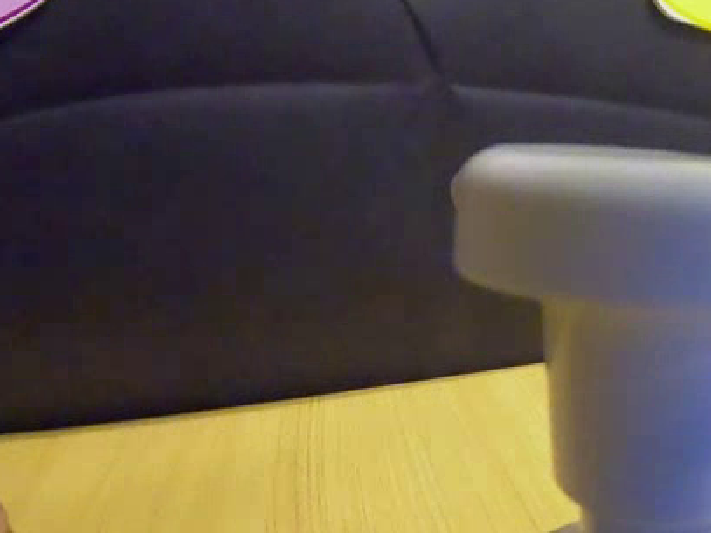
Say which is nearer to the lens: the surface at (254, 338) or the surface at (285, 130).
a) the surface at (254, 338)
b) the surface at (285, 130)
b
From the camera, how far is the surface at (362, 495)?
a) 299 mm
b) 147 mm
c) 72 mm
d) 610 mm
a
Using depth, how far is the surface at (285, 130) from the surface at (271, 458)?
a) 149 mm
b) 64 mm
c) 227 mm
d) 98 mm
c
So how far away from us is the surface at (271, 458) in this picture?
a) 357 mm
b) 605 mm
a
If you stretched a string from the surface at (280, 182) straight to the surface at (362, 495), how long would it be?
a) 458 mm
b) 214 mm
c) 313 mm
d) 146 mm
b
If I drew a straight line from the surface at (601, 63) to the surface at (254, 338), how long would it be?
a) 183 mm
b) 558 mm
c) 319 mm
c
Say the depth of the surface at (280, 182).
a) 702 mm
b) 2648 mm
c) 362 mm
d) 1364 mm
c
